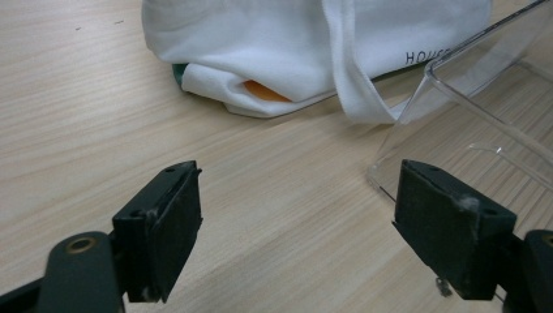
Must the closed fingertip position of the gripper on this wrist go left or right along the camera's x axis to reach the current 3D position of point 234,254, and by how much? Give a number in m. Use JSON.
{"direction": "left", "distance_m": 0.031}

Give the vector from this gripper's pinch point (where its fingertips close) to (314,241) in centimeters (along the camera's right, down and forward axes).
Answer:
(1.1, 3.8, 3.7)

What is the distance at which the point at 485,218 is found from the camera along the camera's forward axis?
0.064 m

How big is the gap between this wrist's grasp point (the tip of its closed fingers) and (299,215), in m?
0.052

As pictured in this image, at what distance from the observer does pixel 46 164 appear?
16.0cm

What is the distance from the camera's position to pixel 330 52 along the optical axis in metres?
0.188

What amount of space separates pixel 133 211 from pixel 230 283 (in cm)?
8.1

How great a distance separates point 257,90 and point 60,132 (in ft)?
0.414

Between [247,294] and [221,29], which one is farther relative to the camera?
[221,29]

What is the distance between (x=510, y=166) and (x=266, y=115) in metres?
0.132

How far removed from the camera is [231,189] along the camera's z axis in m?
0.163

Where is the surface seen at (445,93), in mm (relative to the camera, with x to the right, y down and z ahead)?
(69, -26, 115)

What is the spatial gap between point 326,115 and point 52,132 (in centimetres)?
18.0

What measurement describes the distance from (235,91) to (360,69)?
8.0 centimetres

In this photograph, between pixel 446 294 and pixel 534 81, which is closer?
pixel 446 294

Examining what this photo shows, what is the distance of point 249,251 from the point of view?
0.470 feet

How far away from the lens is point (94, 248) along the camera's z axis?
0.204ft

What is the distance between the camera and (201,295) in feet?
0.422

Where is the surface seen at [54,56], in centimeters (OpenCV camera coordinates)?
(-17.2, -7.7, 21.7)

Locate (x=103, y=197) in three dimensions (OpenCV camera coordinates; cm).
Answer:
(-9.3, 2.2, 15.2)

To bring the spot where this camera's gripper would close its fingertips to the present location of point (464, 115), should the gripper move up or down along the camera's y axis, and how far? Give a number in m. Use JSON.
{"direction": "up", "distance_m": 0.024}

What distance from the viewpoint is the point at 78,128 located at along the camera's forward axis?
178mm

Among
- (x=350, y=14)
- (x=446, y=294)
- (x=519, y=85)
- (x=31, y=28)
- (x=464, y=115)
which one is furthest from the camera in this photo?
(x=519, y=85)

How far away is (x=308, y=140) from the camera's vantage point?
193 mm

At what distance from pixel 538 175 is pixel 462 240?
61 millimetres

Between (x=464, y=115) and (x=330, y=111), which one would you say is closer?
(x=464, y=115)

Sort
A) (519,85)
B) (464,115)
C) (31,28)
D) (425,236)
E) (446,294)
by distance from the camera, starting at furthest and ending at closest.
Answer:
(519,85)
(31,28)
(446,294)
(464,115)
(425,236)
